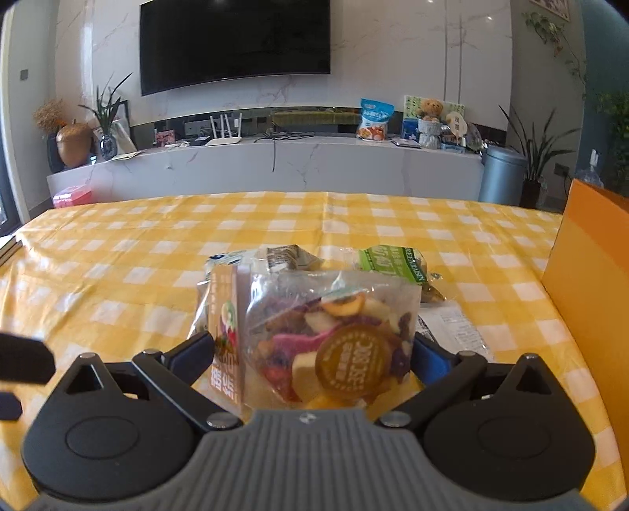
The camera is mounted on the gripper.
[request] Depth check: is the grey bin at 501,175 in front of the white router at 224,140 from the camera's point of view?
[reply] yes
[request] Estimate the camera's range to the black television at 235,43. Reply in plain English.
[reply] From the lens, the black television at 235,43 is about 1.25 m away.
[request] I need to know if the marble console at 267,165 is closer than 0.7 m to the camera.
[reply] no
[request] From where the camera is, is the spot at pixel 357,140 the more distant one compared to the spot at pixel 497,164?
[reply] yes
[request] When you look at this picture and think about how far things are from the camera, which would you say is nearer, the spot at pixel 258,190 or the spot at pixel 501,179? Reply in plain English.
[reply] Between the spot at pixel 501,179 and the spot at pixel 258,190, the nearer to the camera turns out to be the spot at pixel 501,179.
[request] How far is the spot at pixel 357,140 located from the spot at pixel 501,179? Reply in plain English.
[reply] The real-world distance between the spot at pixel 357,140 and the spot at pixel 501,179 is approximately 0.79 m.
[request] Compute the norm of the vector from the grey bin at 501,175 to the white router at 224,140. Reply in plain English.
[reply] Measured point to point, the grey bin at 501,175 and the white router at 224,140 are 1.50 m apart.
